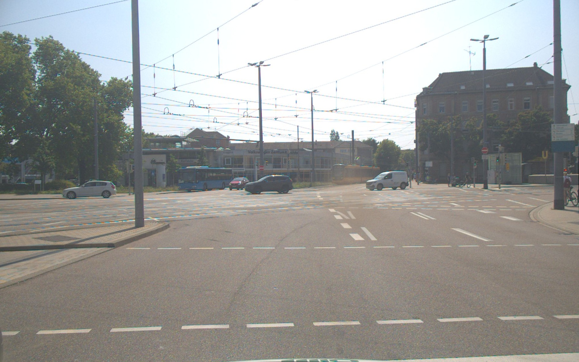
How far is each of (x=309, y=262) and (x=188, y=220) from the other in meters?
9.22

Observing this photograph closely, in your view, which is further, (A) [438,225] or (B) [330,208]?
(B) [330,208]

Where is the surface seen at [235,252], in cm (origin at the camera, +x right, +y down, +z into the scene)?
(-122, 150, 1021)

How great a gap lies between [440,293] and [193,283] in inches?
138

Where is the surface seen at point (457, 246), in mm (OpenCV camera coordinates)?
(3784, 1501, 11282)

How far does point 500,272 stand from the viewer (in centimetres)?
812

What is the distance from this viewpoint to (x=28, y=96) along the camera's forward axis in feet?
196

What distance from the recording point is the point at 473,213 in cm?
2053

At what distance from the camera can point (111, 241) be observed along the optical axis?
10.9 m

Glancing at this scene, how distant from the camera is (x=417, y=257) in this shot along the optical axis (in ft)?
32.1

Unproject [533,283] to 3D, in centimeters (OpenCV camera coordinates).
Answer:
(359, 150, 729)

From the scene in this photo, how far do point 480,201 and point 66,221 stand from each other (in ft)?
71.1

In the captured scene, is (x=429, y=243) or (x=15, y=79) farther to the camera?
(x=15, y=79)

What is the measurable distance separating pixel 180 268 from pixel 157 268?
1.24 feet

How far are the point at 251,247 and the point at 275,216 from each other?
8174 mm

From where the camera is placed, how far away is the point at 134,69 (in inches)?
552

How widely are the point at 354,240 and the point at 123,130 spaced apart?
68924mm

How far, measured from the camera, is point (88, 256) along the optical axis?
935 cm

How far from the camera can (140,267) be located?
334 inches

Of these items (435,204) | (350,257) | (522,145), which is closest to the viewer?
(350,257)

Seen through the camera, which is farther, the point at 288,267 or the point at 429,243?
the point at 429,243

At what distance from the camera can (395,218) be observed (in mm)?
18553

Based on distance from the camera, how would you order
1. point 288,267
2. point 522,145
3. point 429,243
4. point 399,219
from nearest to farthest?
point 288,267
point 429,243
point 399,219
point 522,145
